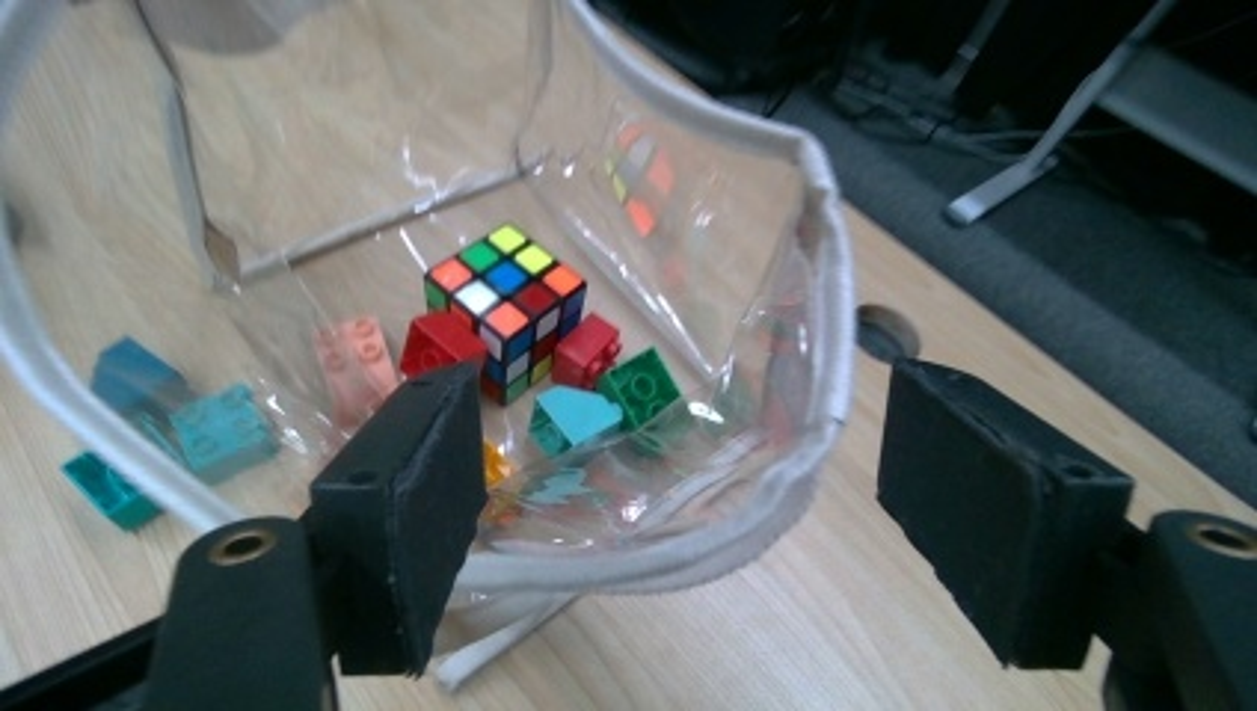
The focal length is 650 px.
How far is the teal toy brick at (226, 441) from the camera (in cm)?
29.2
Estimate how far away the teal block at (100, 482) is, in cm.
25.3
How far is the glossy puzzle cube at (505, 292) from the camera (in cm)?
31.8
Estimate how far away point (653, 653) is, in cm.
27.7
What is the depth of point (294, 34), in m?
0.257
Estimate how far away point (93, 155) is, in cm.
38.0
